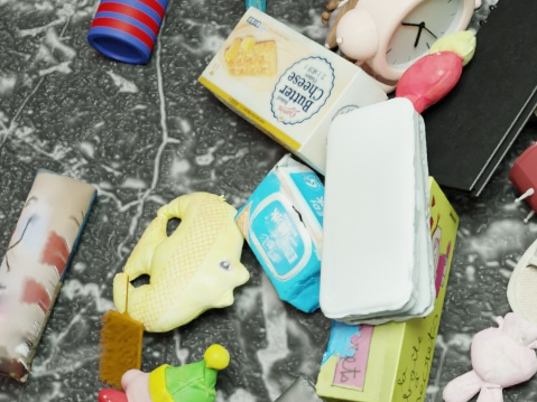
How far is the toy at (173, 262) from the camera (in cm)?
108.7
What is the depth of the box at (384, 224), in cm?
91.7
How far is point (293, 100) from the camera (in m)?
1.050
